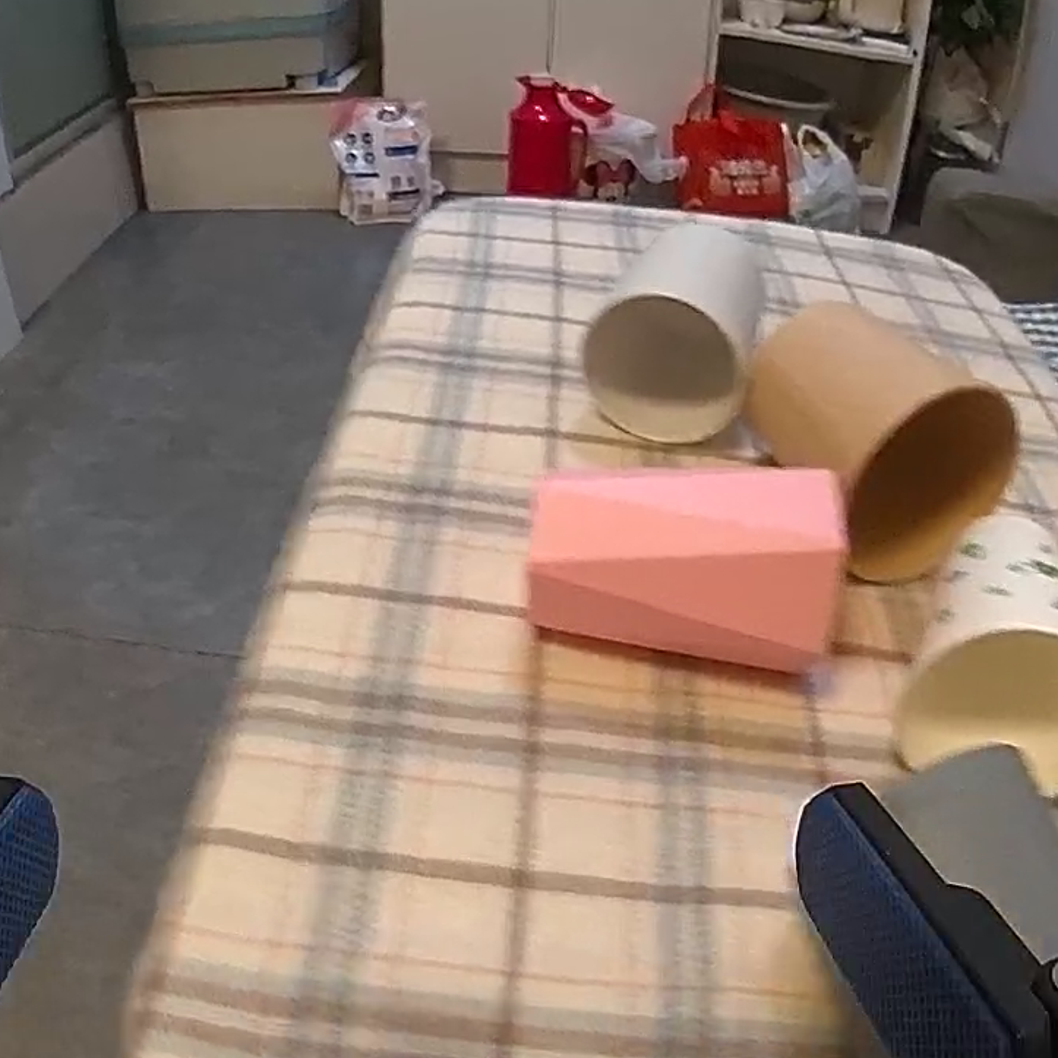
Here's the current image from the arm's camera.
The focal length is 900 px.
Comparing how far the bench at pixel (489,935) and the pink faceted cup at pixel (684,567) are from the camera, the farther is the pink faceted cup.
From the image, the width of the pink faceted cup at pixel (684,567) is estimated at 0.057 m.
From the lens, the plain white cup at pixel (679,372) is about 0.366 m away.
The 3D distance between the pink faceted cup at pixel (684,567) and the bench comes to 0.118 m.
